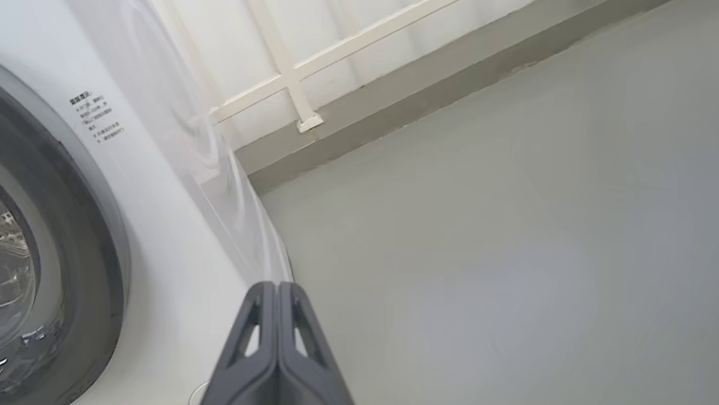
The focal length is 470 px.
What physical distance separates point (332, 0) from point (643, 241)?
905 mm

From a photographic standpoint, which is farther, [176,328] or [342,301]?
[342,301]

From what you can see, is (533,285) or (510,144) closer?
(533,285)

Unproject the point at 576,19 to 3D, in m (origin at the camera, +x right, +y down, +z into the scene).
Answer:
(0.513, -0.439, 1.259)

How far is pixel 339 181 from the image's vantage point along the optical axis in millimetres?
1150

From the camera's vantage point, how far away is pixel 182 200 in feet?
1.41

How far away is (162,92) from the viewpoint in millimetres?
507

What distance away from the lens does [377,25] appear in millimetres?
1285

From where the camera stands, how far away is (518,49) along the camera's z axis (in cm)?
126.5

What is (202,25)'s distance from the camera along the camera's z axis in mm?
1168

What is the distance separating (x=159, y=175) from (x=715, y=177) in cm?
73.5

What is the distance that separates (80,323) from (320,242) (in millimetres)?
571

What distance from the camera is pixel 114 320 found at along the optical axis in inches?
16.65

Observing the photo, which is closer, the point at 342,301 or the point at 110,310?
the point at 110,310

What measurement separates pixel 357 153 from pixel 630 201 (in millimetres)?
640

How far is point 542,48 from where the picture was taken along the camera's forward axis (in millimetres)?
1274

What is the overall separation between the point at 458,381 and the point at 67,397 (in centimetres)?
45.5

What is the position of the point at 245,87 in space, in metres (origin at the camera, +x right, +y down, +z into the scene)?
(-0.310, -0.315, 1.269)

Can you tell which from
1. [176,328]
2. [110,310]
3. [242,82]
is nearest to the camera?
[110,310]

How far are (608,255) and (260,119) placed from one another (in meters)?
0.94

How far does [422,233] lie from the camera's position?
2.831 feet

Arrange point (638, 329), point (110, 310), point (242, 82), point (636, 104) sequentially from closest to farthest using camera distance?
point (110, 310), point (638, 329), point (636, 104), point (242, 82)

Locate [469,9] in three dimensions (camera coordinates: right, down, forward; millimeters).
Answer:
(296, -530, 1399)
